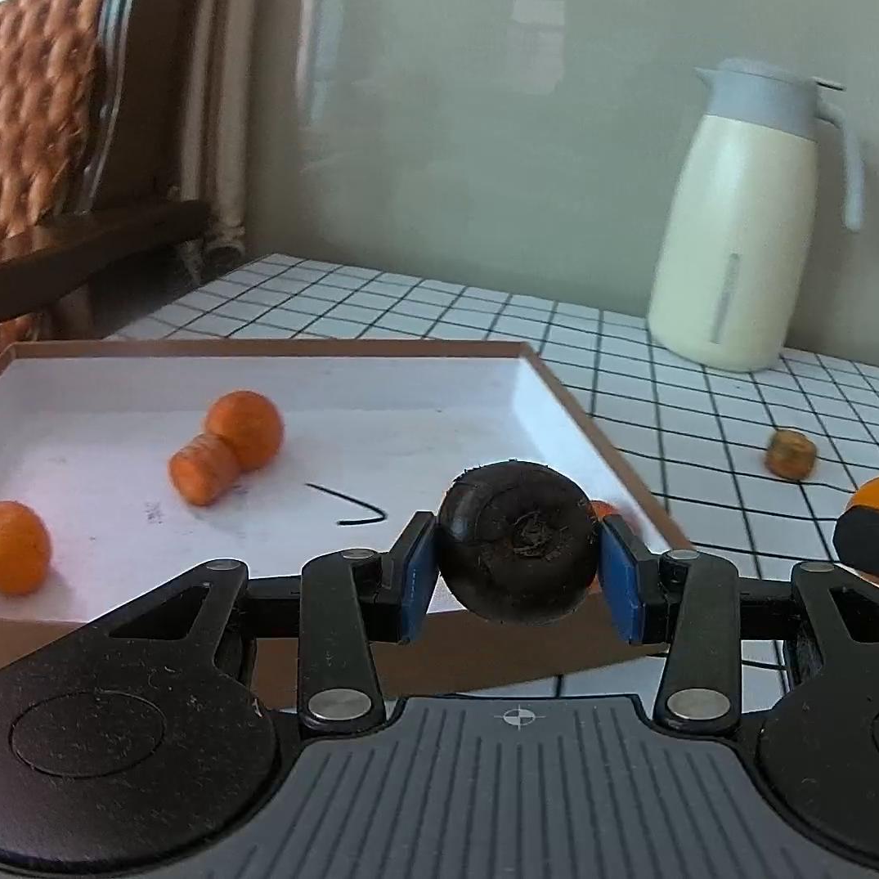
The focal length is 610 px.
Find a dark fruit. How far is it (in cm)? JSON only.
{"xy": [517, 530], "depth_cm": 13.4}
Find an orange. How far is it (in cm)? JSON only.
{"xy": [244, 419], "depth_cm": 27.9}
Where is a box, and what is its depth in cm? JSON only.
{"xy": [72, 430], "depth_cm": 28.3}
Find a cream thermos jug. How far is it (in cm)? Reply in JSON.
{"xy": [735, 242], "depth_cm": 47.4}
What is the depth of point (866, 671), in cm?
6.1
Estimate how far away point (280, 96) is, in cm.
61.1
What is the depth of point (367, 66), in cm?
59.0
